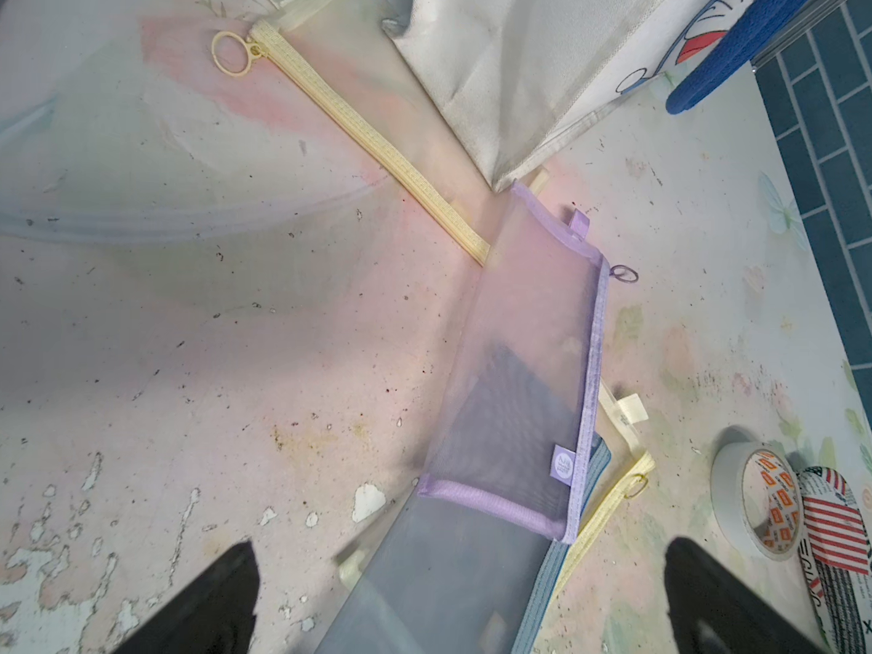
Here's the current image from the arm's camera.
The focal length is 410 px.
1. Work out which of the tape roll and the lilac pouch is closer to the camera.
the lilac pouch
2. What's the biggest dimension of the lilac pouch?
0.230 m
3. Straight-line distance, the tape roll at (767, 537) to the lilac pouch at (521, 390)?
0.289 m
